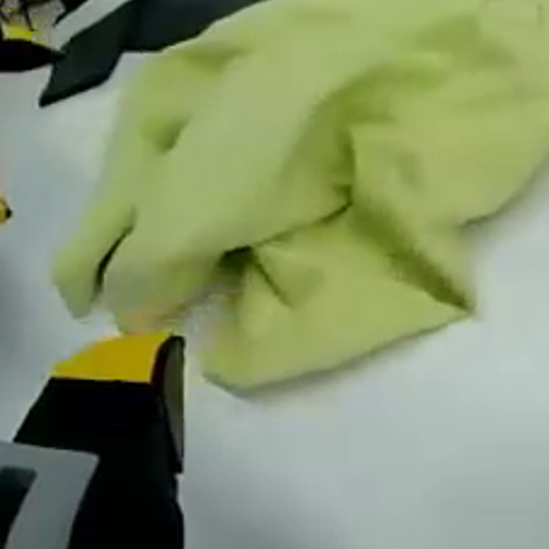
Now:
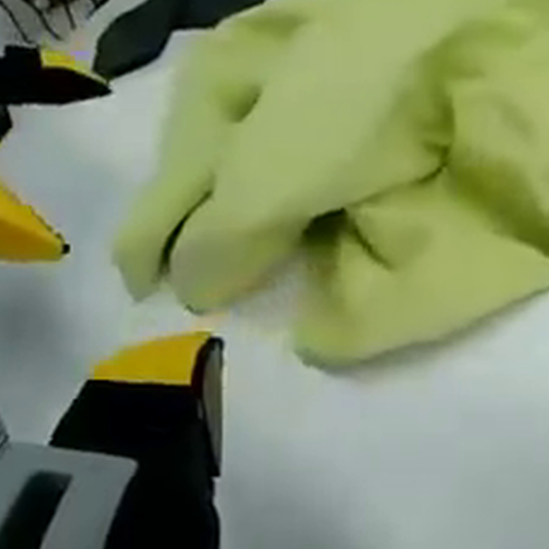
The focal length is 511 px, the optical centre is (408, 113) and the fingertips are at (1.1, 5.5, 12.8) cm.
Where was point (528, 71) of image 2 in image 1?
[431, 116]
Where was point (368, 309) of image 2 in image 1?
[268, 341]
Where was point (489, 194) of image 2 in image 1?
[385, 237]
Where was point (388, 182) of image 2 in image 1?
[292, 222]
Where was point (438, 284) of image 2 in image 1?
[331, 321]
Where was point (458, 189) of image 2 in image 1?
[359, 229]
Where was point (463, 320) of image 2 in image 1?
[354, 353]
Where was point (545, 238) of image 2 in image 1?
[432, 282]
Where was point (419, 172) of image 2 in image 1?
[323, 212]
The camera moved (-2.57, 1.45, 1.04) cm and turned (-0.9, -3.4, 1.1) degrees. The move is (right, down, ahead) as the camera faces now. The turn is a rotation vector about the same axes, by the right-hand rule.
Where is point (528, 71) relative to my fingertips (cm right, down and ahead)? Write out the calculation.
In image 1: (431, 116)
Lens distortion: small
With the camera's turn undone = (431, 116) rotated by (0.9, 3.4, -1.1) degrees = (461, 107)
Disparity in x = 461 − 528 = -67 px
Pixels from centre = 461 − 408 = 53 px
Depth = (focal length × move right − pixels from centre × move ahead) / disparity = (511 × (-2.57) − 53 × 1.04) / (-67) = (-1313.27 − 55.12) / (-67) = -1368.39 / (-67) = 20.4 cm
Right of the camera = (x − centre x) × depth / focal length = (528 − 408) × 20.4 / 511 = 4.8 cm
Down from the camera = (y − centre y) × depth / focal length = (71 − 113) × 20.4 / 511 = -1.7 cm
Offset = (right, down, depth) − fingertips = (4.8, -1.7, 20.4) − (1.1, 5.5, 12.8) = (3.7, -7.2, 7.6) cm
Would closing now pinch that exact spot? no
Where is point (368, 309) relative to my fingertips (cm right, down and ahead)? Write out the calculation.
In image 1: (268, 341)
Lens distortion: too large to triangulate
Depth by eye ≈ 15.9 cm
Right of the camera ≈ -1.3 cm
Down from the camera ≈ 6.5 cm
Offset = (right, down, depth) − fingertips = (-1.3, 6.5, 15.9) − (1.1, 5.5, 12.8) = (-2.4, 1.0, 3.1) cm
Would closing now pinch that exact spot? no
